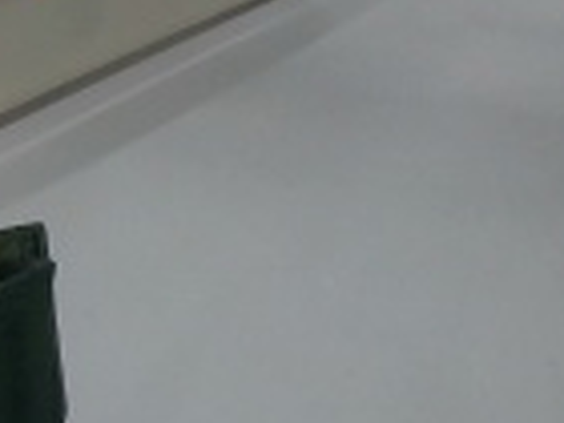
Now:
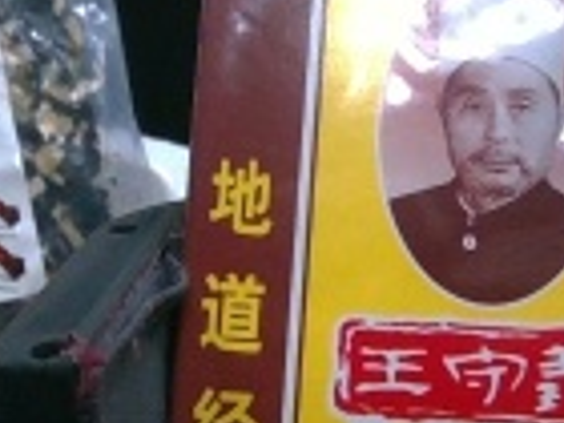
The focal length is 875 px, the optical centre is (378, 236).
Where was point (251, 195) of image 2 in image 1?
out of view
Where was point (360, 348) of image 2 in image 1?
out of view
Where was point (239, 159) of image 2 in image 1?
out of view
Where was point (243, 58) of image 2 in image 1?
out of view
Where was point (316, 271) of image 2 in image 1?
out of view
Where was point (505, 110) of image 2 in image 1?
out of view
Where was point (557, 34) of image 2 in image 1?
out of view
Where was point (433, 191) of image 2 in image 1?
out of view
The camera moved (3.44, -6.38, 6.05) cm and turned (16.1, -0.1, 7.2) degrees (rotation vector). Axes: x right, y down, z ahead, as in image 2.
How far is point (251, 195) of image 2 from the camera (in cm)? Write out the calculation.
In image 1: out of view, so can't triangulate
Estimated depth ≈ 7.6 cm
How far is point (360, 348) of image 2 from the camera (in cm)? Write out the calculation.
In image 1: out of view, so can't triangulate
Estimated depth ≈ 7.3 cm
